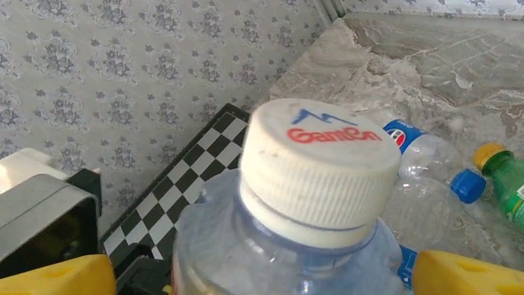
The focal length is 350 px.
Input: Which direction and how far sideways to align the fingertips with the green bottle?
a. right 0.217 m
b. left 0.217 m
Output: a. right 0.217 m
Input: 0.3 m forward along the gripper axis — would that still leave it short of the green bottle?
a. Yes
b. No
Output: b. No
